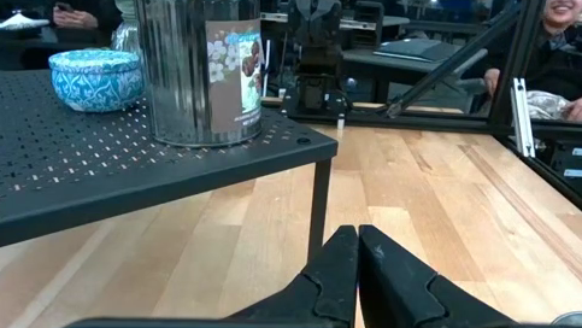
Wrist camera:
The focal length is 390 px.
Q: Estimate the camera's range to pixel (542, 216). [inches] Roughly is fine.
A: roughly 18 inches
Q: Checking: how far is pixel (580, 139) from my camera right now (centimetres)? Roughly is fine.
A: roughly 72 centimetres
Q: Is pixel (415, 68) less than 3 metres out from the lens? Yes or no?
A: yes
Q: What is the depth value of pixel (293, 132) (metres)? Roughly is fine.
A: roughly 0.28 metres
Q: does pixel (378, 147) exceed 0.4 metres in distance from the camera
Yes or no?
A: yes
